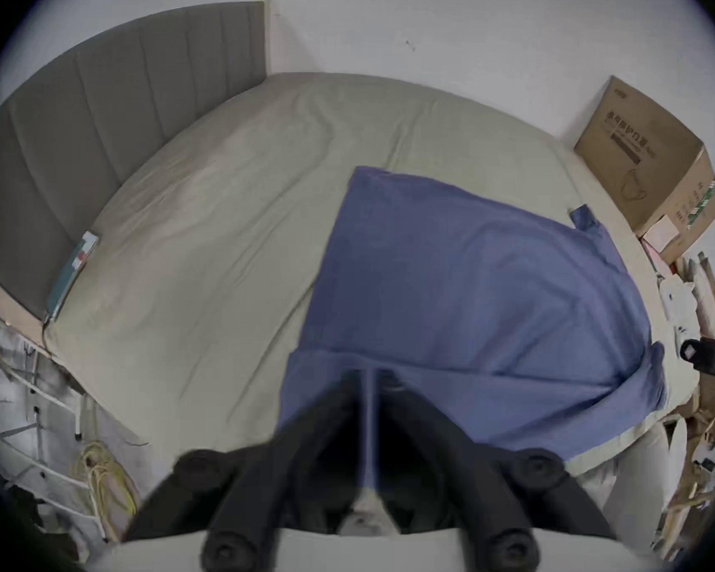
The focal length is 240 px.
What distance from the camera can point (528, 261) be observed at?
280 mm

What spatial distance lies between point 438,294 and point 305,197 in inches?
8.27

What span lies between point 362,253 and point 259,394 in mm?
176

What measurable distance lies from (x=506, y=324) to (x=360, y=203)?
233mm

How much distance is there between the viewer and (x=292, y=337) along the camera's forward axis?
20.8 centimetres

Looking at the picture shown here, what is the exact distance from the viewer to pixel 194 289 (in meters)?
0.22

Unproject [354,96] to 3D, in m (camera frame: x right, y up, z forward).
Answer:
(-0.015, 0.538, 0.539)

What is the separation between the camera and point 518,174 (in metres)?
0.41

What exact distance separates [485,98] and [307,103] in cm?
77.2

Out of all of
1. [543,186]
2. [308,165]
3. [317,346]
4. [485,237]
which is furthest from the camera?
[543,186]

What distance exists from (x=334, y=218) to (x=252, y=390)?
212 mm

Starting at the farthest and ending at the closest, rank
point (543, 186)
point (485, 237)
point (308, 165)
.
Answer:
1. point (543, 186)
2. point (308, 165)
3. point (485, 237)

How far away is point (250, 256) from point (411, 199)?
223 millimetres

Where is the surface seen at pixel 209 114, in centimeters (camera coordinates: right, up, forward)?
(-43.0, 47.8, 47.5)

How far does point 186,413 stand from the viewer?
159mm

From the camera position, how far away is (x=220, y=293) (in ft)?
0.73

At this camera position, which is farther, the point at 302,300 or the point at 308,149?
the point at 308,149

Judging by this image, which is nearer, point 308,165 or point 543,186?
point 308,165

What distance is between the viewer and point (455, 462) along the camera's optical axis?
0.162ft

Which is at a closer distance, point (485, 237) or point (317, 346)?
point (317, 346)

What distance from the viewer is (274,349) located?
0.20m

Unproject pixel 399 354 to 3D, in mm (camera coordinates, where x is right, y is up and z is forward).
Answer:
(37, -62, 208)

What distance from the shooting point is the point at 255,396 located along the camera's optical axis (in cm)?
17.8
